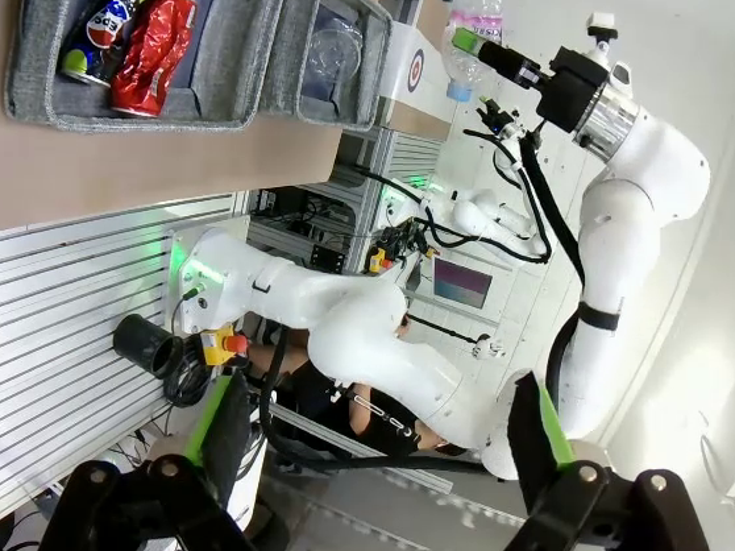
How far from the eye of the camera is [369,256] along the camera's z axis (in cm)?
202.2

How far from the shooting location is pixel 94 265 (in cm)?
63.6

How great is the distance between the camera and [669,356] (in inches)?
109.61

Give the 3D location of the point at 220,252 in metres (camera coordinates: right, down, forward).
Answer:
(-0.272, -0.042, 0.856)

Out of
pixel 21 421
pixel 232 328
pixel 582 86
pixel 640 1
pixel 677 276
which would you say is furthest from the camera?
pixel 677 276

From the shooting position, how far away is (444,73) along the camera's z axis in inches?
86.43

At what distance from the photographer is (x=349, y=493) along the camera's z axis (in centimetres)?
334.3

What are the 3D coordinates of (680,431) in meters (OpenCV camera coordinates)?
(1.777, 0.888, 2.202)

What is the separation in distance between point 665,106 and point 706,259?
1067 mm

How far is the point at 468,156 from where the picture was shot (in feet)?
10.188

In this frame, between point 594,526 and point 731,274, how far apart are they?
2984 mm

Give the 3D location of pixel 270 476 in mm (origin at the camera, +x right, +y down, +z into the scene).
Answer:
(-728, 1531, 3368)

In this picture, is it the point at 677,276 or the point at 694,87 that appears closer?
the point at 694,87

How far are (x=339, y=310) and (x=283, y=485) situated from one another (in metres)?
3.016

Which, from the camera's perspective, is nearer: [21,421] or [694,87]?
[21,421]

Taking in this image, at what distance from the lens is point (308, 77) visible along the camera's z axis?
2.418 feet

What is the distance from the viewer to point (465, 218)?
6.099ft

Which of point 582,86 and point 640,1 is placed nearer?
point 582,86

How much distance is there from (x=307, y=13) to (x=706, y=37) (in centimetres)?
324.3

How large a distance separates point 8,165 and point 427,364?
2.069 ft

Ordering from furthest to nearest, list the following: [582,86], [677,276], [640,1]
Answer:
[677,276] > [640,1] > [582,86]

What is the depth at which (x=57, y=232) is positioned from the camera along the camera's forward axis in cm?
54.3

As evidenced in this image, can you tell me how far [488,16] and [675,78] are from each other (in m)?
3.027
